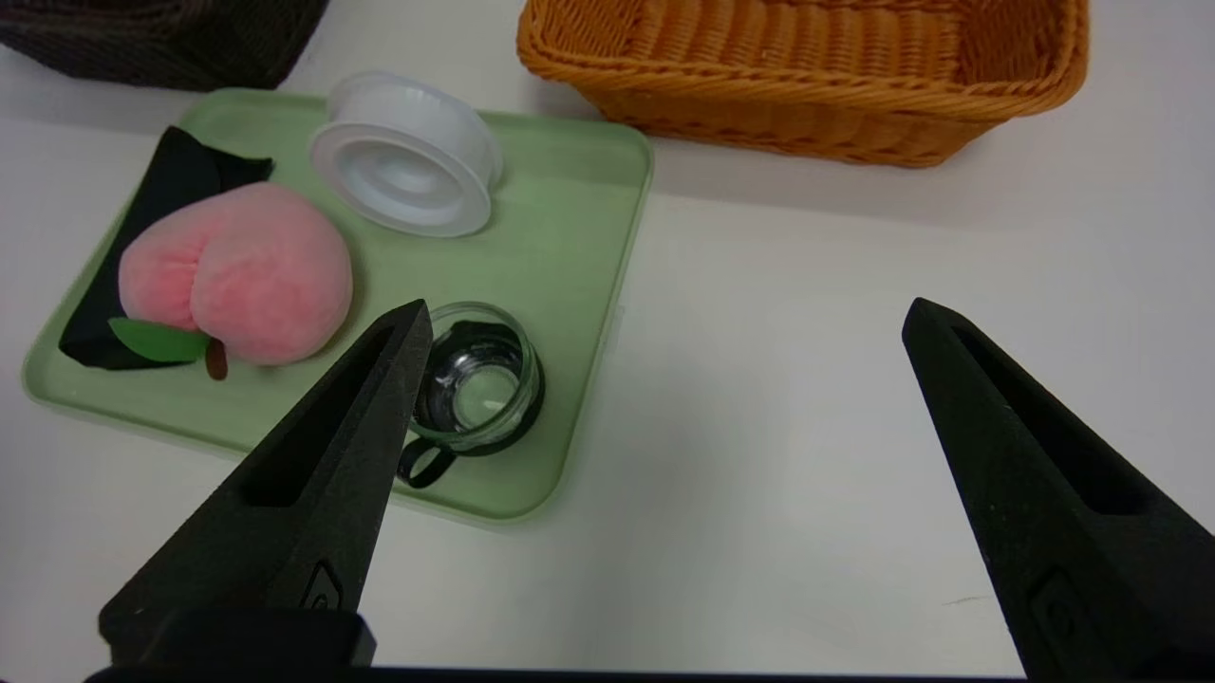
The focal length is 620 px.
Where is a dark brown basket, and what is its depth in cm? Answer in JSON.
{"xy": [166, 44], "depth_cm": 41.2}
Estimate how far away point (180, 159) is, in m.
0.422
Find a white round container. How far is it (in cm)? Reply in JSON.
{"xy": [406, 153], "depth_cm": 34.5}
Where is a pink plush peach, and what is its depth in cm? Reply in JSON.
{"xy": [233, 271], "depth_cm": 31.5}
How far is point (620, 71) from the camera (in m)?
0.331
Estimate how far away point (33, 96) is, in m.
0.540
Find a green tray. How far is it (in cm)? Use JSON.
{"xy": [537, 267], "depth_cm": 38.8}
